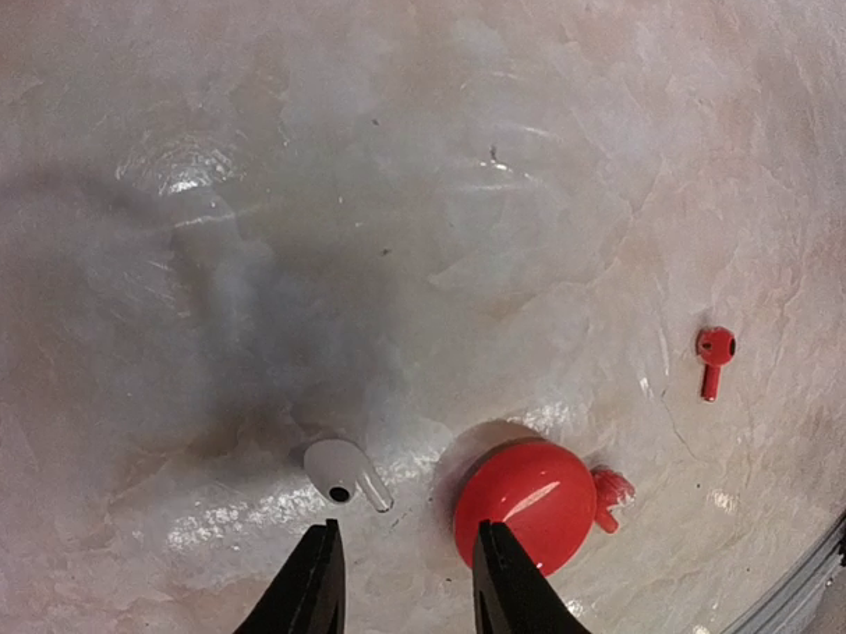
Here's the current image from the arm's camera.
Viewing this image upside down (turned, not mirrored), which side of the red earbud near (717,344) is the greyish-white earbud near (339,467) on, left or right?
Answer: Right
Which direction, right or left as seen in the image, should the greyish-white earbud near (339,467) be nudged to get it closer to the red earbud near (717,344)?
Answer: Right
